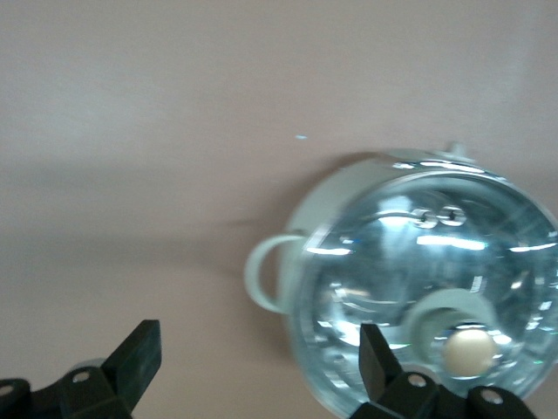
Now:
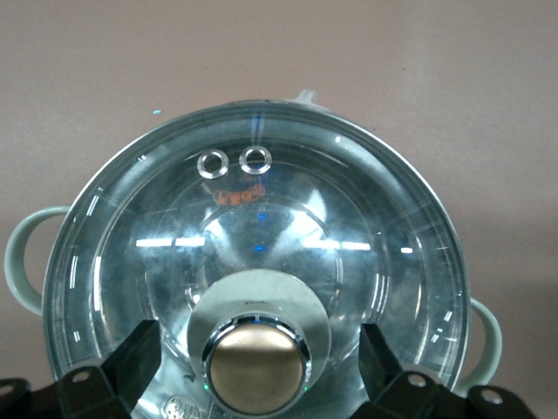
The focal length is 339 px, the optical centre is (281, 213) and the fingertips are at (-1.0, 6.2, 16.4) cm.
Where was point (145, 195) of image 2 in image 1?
[370, 236]
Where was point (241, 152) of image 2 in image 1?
[441, 209]
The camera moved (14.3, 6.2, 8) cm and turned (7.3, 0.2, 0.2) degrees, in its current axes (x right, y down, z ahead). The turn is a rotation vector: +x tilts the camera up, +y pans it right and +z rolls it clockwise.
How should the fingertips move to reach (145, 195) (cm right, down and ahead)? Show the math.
Match in image 1: (370, 236)
Lens distortion: small
With the camera's turn undone = (370, 236) rotated by (-7.3, -0.2, -0.2) degrees = (370, 280)
Shift in x = 370 - 145 = 225 px
Pixels from centre = 370 - 281 = 89 px
Depth = (focal length × move right - pixels from centre × move ahead) / shift = (339 × 14.3 - 89 × 8) / 225 = (4847.7 - 712) / 225 = 4135.7 / 225 = 18.4 cm
Right of the camera = (x - centre x) × depth / focal length = (145 - 281) × 18.4 / 339 = -7.4 cm
Down from the camera = (y - centre y) × depth / focal length = (195 - 213) × 18.4 / 339 = -1.0 cm
From the fingertips = (right, down, depth) - fingertips = (-7.4, -1.0, 18.4) - (-1.0, 6.2, 16.4) = (-6.4, -7.2, 2.0) cm
Between the fingers? no
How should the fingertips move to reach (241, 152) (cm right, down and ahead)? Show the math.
Match in image 1: (441, 209)
Lens distortion: small
With the camera's turn undone = (441, 209) rotated by (-7.3, -0.2, -0.2) degrees = (441, 252)
Shift in x = 441 - 241 = 200 px
Pixels from centre = 441 - 281 = 160 px
Depth = (focal length × move right - pixels from centre × move ahead) / shift = (339 × 14.3 - 160 × 8) / 200 = (4847.7 - 1280) / 200 = 3567.7 / 200 = 17.8 cm
Right of the camera = (x - centre x) × depth / focal length = (241 - 281) × 17.8 / 339 = -2.1 cm
Down from the camera = (y - centre y) × depth / focal length = (152 - 213) × 17.8 / 339 = -3.2 cm
From the fingertips = (right, down, depth) - fingertips = (-2.1, -3.2, 17.8) - (-1.0, 6.2, 16.4) = (-1.1, -9.4, 1.4) cm
Between the fingers? no
